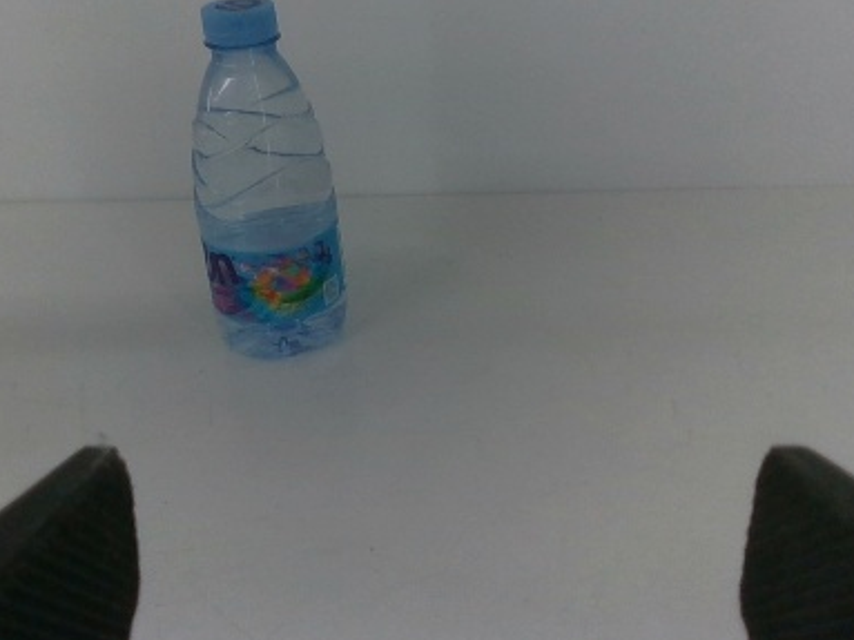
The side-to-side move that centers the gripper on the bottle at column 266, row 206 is 6 cm to the left.
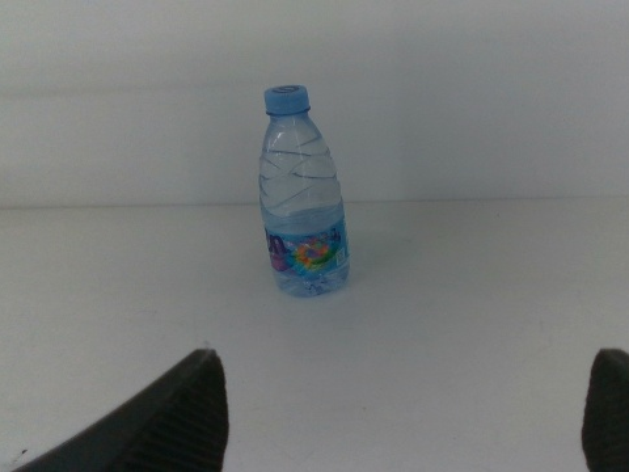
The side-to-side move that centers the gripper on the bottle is 6 cm to the left.
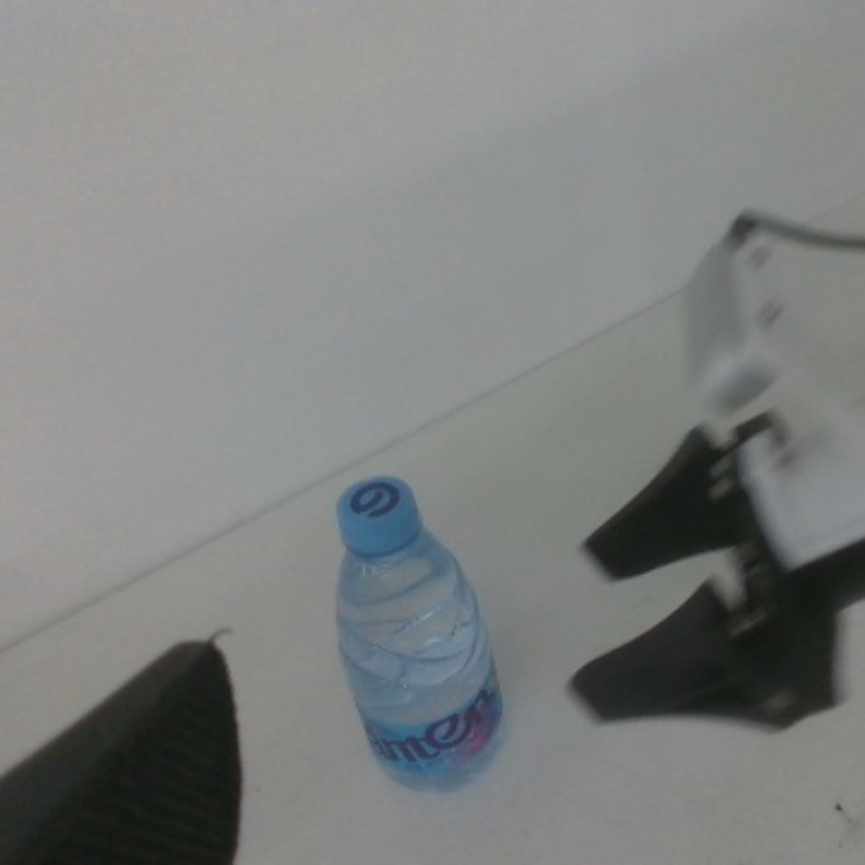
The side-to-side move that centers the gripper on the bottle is 5 cm to the left.
